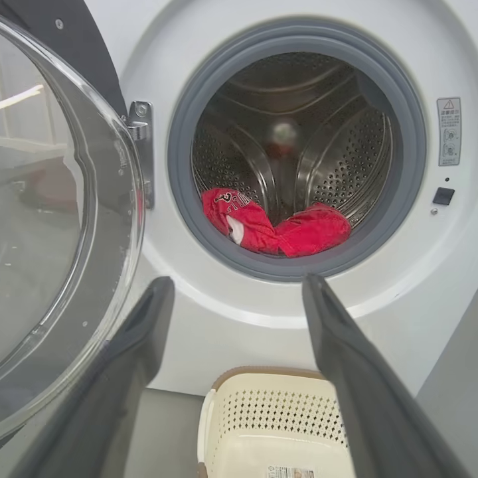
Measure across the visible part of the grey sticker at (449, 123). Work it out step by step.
Physical size ≈ 7.9 cm
Opposite edges: (449, 97), (449, 165)
Apparent size = 165 − 97 = 68 px
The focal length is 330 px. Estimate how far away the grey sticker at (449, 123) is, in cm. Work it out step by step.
Distance = focal length × physical size ÷ apparent size = 330 × 7.9 ÷ 68 = 38.3 cm
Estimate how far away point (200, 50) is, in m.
0.357
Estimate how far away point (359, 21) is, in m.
0.329
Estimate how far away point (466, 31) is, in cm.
31.6
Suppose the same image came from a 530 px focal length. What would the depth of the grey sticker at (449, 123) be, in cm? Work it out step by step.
Distance = focal length × physical size ÷ apparent size = 530 × 7.9 ÷ 68 = 61.6 cm
